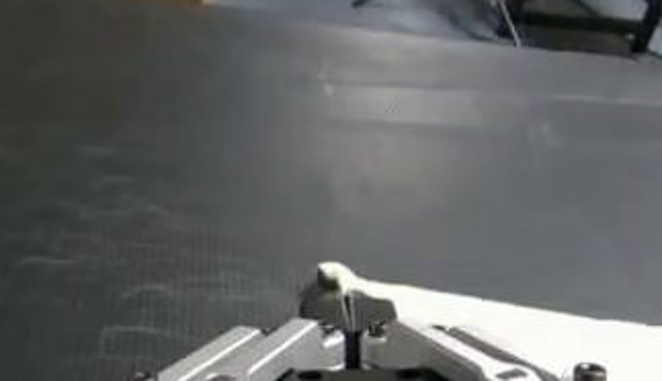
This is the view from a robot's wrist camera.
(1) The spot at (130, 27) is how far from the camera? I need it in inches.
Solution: About 13.4 in.
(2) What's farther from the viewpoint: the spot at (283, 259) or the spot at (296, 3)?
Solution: The spot at (296, 3).
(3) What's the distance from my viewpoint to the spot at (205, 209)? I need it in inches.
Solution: About 9.9 in.
